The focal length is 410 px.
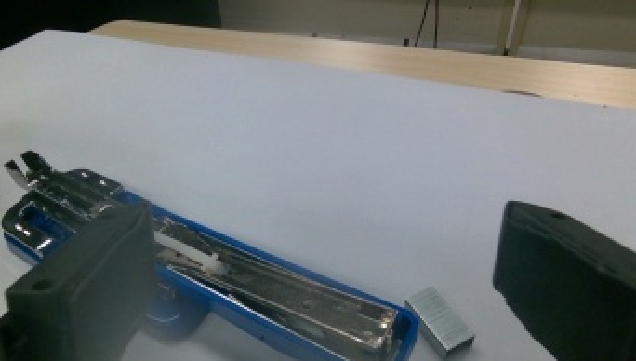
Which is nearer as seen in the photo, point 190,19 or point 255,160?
point 255,160

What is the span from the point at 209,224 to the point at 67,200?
68 mm

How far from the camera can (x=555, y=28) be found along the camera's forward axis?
4.069 feet

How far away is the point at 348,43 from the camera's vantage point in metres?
0.42

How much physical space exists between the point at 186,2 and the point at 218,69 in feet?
3.11

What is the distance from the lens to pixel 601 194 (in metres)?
0.20

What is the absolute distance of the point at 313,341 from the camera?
0.12m

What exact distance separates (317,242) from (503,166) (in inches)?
4.28

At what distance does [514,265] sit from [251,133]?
0.20 meters

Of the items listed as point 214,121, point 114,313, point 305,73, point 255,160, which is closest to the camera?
point 114,313

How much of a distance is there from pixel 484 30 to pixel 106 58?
4.007ft

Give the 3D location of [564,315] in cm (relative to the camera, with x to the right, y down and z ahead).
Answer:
(4.6, 2.5, 7.8)

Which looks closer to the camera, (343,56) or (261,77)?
(261,77)

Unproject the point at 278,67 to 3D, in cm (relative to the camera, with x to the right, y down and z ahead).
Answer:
(-3.4, -9.4, 34.1)

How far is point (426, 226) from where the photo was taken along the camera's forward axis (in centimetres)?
19.3

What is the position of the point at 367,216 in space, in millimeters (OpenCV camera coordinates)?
(24, 18, 201)

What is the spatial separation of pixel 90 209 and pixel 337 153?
136mm

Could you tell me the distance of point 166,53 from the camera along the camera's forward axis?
39.3 centimetres

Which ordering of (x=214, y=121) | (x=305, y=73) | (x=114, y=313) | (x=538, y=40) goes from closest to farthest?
(x=114, y=313) < (x=214, y=121) < (x=305, y=73) < (x=538, y=40)

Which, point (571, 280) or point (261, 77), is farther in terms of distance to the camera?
point (261, 77)

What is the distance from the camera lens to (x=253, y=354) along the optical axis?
150 millimetres

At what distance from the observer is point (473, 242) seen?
0.601 ft

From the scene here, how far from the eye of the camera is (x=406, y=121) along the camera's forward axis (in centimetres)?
26.2
